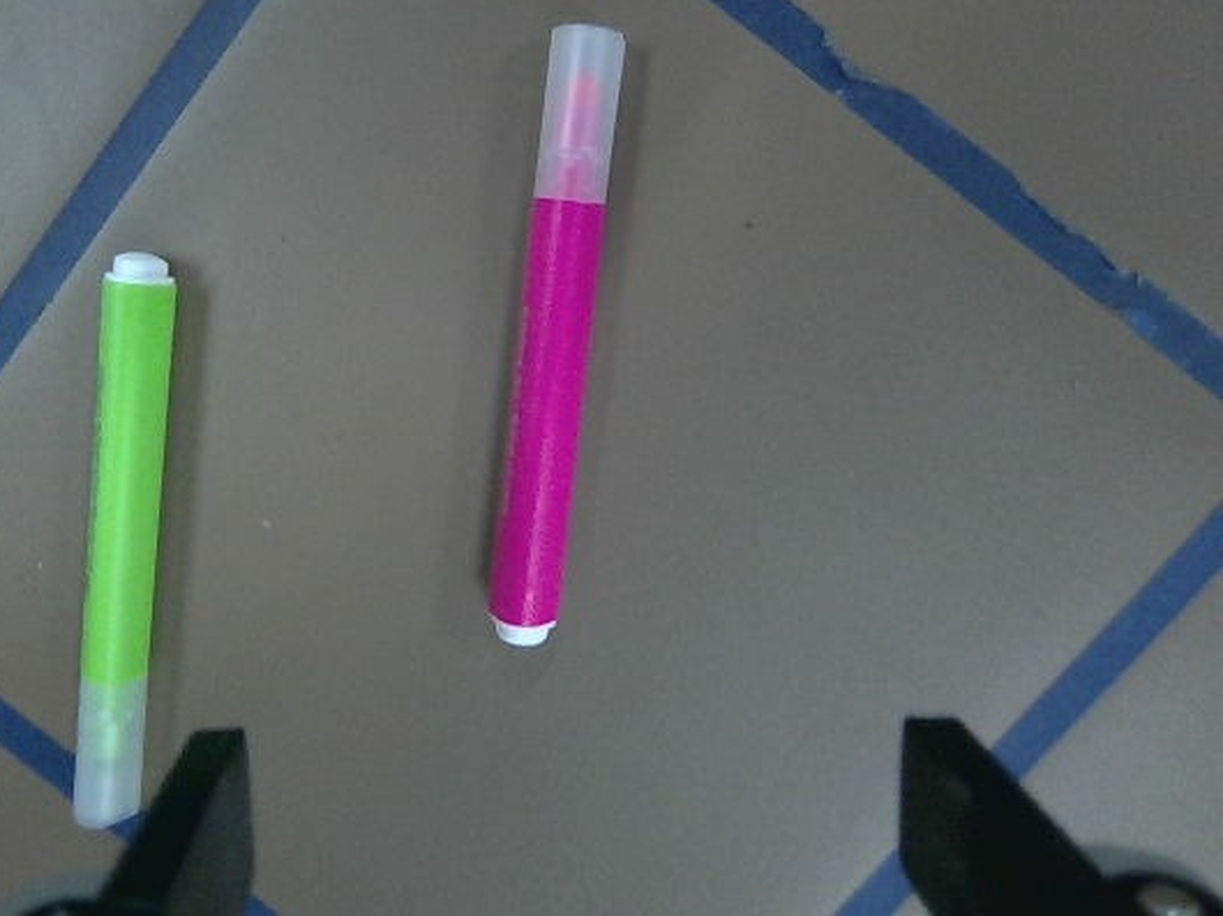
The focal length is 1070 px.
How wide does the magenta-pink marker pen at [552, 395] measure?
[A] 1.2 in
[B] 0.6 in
B

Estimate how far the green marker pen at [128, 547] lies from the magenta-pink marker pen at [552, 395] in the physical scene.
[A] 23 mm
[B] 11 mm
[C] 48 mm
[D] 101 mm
D

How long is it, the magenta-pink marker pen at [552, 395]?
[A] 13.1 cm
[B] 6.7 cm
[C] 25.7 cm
A

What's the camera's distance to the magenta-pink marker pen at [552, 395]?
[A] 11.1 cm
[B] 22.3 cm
B

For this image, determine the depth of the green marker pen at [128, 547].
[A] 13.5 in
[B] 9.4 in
B

